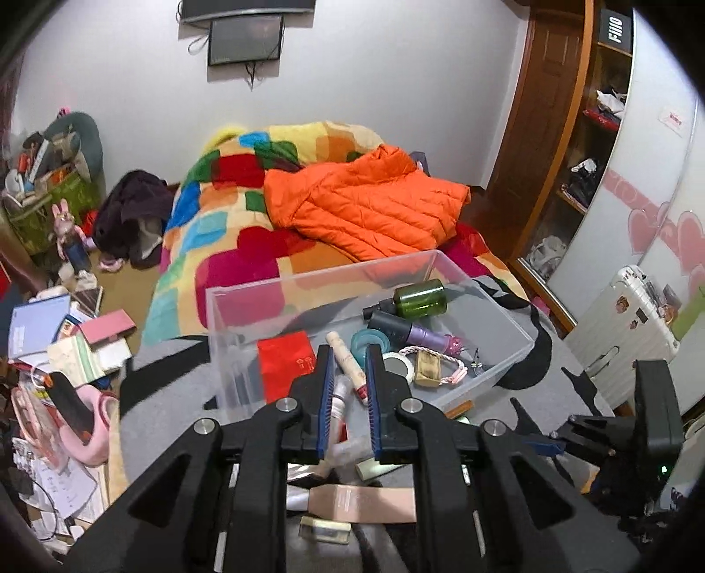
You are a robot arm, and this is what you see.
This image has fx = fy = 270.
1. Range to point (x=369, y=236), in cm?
about 53.2 cm
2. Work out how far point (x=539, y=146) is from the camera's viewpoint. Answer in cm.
about 152.5 cm
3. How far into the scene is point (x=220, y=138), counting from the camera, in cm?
about 127.4 cm
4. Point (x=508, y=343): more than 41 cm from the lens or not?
nope
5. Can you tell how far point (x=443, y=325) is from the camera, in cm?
about 31.5 cm
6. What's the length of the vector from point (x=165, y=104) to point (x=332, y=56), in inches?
about 39.7 in
